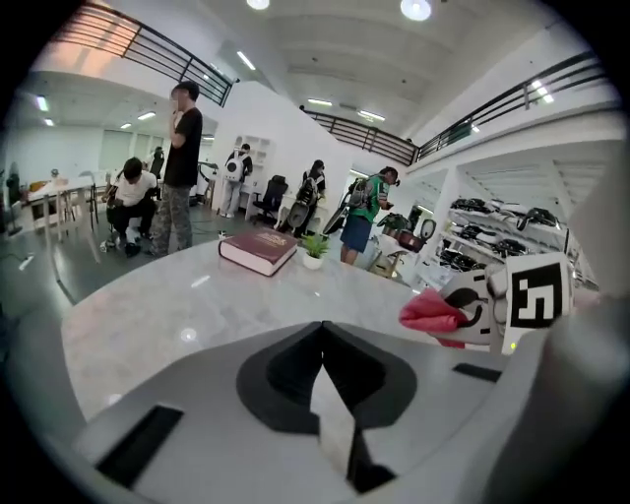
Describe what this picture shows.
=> A fisheye view from a gripper shows a marble-patterned table with a thick book and a small potted plant on it, in a large white room where several people are standing or sitting in the background.
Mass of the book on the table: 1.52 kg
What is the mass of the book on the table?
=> The book's mass is given as 1.52 kg.
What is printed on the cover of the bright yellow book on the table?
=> The book is dark red, not yellow.
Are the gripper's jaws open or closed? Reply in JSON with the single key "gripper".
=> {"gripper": "closed"}
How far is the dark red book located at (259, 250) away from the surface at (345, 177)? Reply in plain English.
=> Close to 11.0 ft.
